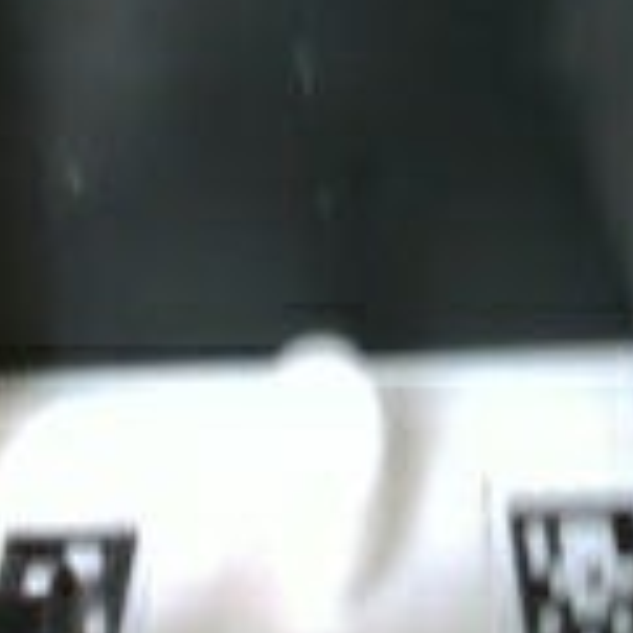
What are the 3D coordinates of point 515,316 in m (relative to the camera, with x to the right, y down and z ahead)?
(0.034, 0.000, 0.138)

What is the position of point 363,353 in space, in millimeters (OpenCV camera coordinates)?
(8, 4, 142)

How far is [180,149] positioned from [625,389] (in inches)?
2.87

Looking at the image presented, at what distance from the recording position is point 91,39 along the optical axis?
4.85 inches

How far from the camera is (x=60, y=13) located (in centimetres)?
12.2

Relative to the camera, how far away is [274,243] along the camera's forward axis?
0.441 feet

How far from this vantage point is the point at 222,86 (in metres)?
0.12

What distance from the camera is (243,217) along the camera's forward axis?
0.13 metres

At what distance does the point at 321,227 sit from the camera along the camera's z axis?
0.13m

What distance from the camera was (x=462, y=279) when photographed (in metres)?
0.14

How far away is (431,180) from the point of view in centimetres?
12.9

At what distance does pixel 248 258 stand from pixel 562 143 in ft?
0.17

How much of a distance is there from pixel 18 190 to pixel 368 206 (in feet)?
0.18

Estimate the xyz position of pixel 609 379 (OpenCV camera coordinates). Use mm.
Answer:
(48, 6, 134)

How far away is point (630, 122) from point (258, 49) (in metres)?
0.06

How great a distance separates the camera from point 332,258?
0.14 meters

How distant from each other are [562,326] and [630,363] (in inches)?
0.46
